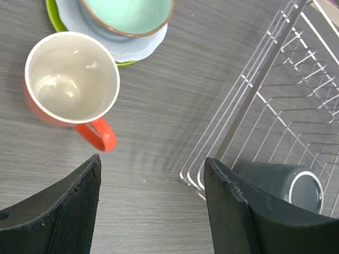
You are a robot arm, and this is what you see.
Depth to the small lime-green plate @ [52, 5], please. Maybe 0.330 m.
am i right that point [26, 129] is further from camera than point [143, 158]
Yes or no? No.
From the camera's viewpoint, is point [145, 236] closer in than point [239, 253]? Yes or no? No.
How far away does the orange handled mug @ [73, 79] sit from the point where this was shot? Approximately 0.344 m.
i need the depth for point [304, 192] Maybe 0.381 m.
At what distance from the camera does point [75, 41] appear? 0.265 m or so.
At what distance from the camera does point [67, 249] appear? Point [67, 249] sits about 0.090 m away.
